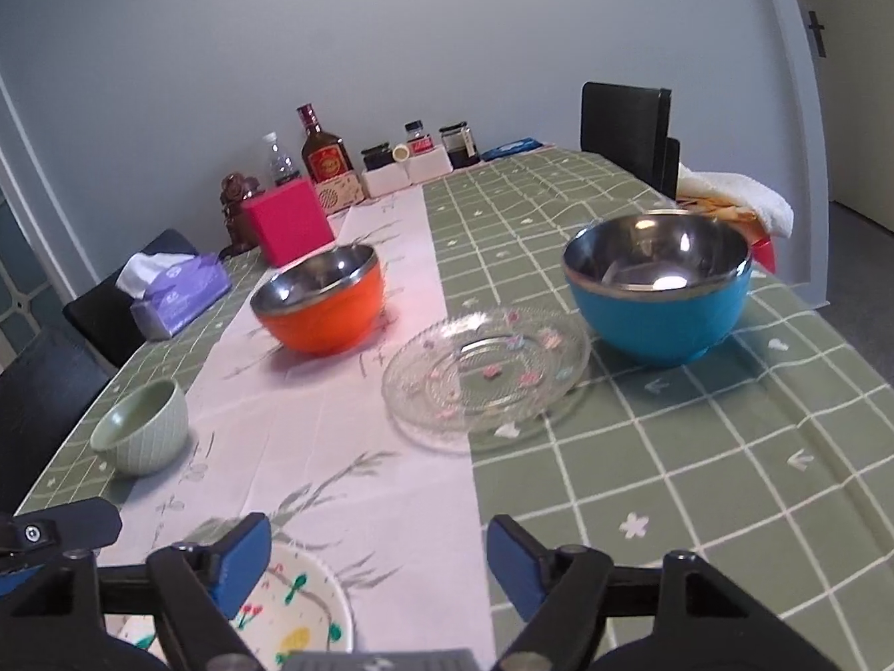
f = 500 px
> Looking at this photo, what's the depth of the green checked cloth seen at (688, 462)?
Around 8.7 inches.
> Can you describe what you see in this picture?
A long table with a green checked cloth and a pale runner holds bowls, plates, a purple tissue pack and a row of bottles and jars, with your gripper in the foreground.
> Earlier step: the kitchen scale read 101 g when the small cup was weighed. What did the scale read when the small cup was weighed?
101 g
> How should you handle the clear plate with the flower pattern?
Gently, gripping it by the rim.
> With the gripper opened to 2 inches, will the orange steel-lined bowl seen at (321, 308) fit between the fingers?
No.
